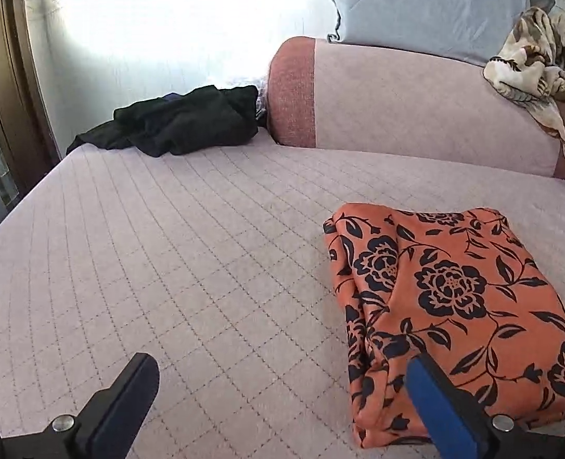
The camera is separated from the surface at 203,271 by 36 cm.
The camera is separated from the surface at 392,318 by 24 cm.
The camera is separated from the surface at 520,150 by 63 cm.
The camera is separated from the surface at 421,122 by 65 cm.
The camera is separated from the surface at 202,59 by 90 cm.
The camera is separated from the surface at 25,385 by 22 cm.
